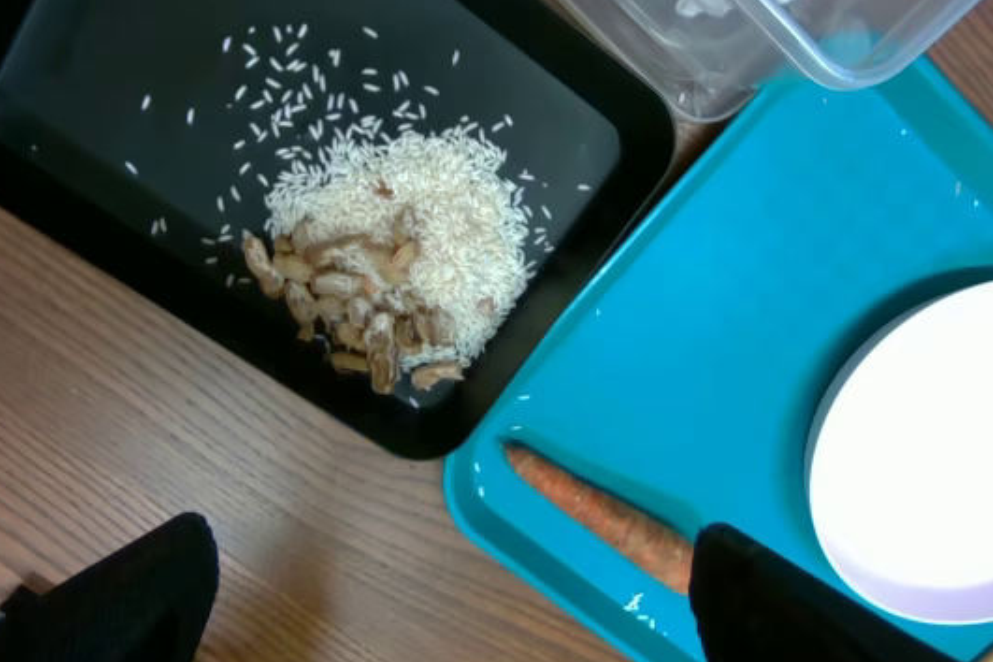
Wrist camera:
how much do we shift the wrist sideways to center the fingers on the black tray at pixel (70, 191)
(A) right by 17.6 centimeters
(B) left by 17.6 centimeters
B
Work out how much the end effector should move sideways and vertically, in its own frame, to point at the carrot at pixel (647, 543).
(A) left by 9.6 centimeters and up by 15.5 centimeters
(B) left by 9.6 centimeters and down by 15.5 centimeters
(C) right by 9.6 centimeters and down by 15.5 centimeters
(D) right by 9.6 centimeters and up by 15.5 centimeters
C
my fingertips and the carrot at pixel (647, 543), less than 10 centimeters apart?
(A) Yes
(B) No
B
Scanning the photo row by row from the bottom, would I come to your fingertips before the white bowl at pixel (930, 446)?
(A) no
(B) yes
B
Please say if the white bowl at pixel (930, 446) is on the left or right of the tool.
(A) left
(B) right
B
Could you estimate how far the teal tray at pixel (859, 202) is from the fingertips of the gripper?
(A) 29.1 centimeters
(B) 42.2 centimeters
A
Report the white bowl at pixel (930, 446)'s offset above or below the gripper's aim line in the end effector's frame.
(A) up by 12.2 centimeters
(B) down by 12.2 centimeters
B
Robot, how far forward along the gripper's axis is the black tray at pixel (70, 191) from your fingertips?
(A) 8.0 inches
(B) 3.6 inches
A
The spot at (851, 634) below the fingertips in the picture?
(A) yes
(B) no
A
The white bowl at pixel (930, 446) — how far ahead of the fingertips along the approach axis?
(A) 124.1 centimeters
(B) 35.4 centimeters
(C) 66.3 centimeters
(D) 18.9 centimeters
D
